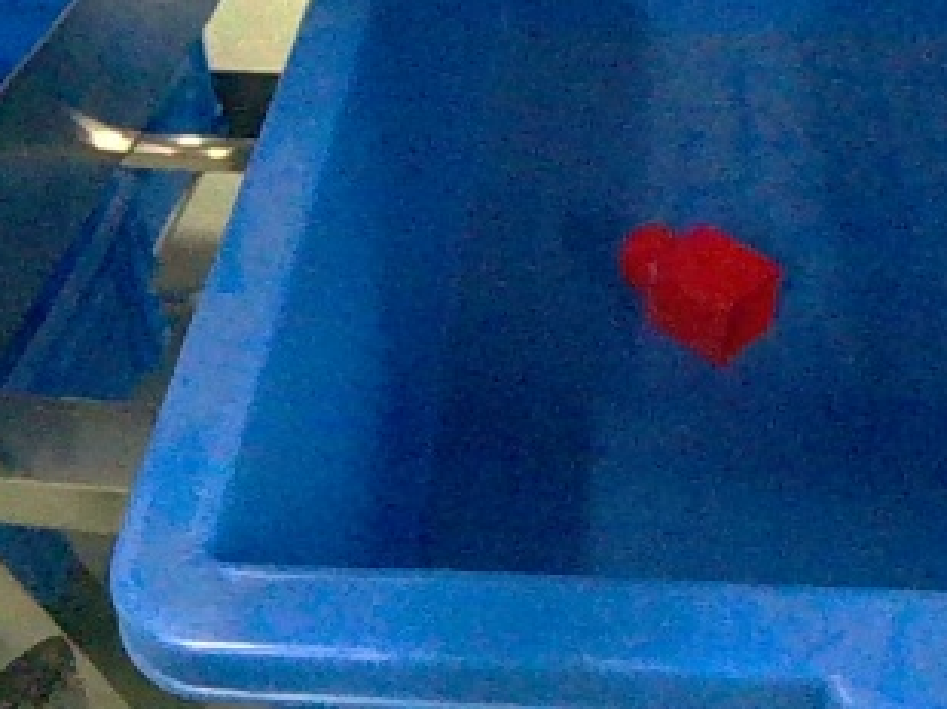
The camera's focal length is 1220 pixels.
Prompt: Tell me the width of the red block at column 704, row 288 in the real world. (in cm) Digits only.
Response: 4.5

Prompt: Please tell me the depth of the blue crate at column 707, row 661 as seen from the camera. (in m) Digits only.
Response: 0.186

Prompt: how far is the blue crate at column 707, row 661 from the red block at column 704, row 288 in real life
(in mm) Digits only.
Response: 281

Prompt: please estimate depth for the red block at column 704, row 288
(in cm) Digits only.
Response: 45.0

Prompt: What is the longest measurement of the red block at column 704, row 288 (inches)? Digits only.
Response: 2.5

